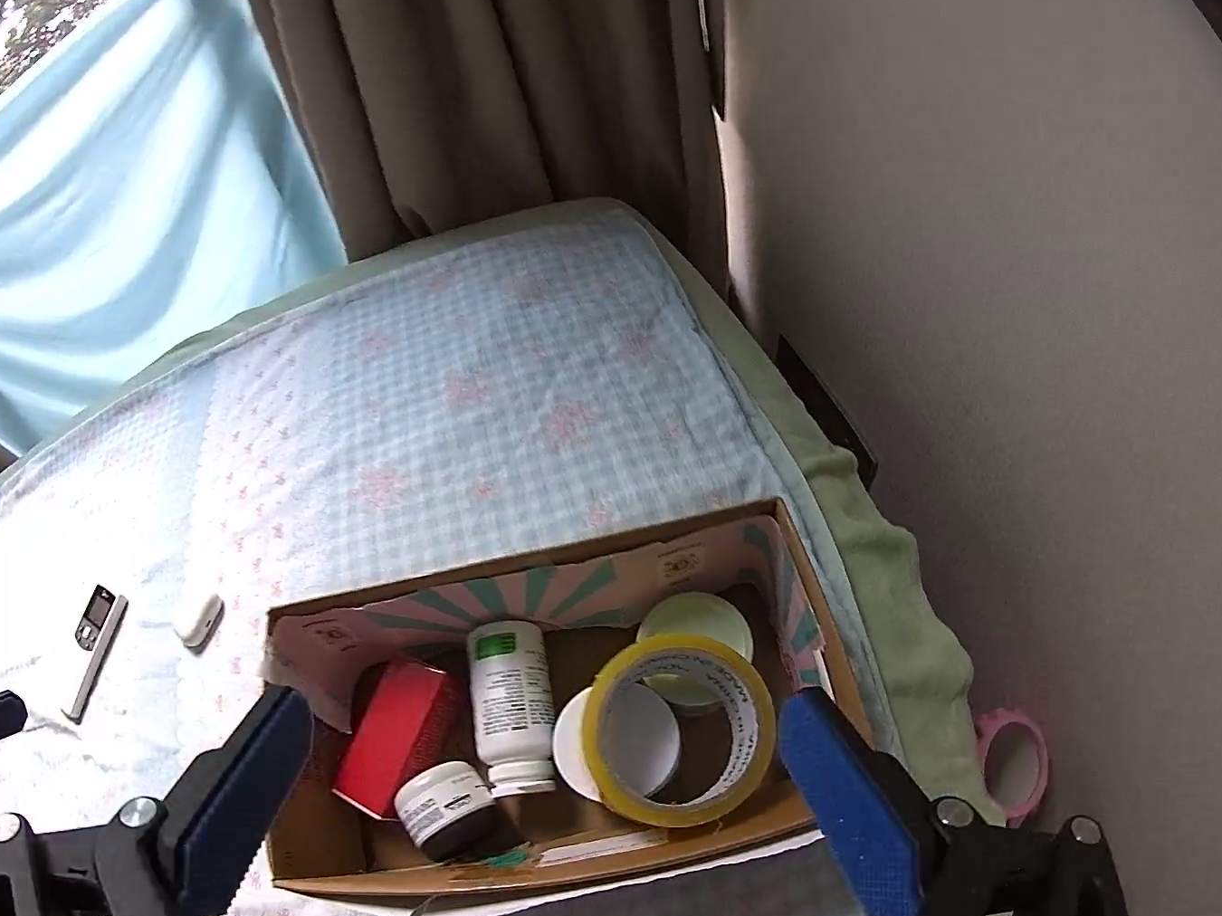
Question: If a pointer landed on the yellow tape roll seen at (763, 749) when it was meant for the small dark jar seen at (446, 808), which direction would correct it, left or right?
A: right B: left
Answer: B

Question: Claim one: the yellow tape roll seen at (763, 749) sits left of the small dark jar seen at (446, 808). Claim two: the yellow tape roll seen at (763, 749) sits right of the small dark jar seen at (446, 808). Which claim is true, the second claim or the first claim?
A: the first claim B: the second claim
Answer: B

Question: If the image is split into two equal columns numbered 0 and 1 from the left, which holds the red box seen at (396, 731), column 1 or column 0?
A: column 0 B: column 1
Answer: A

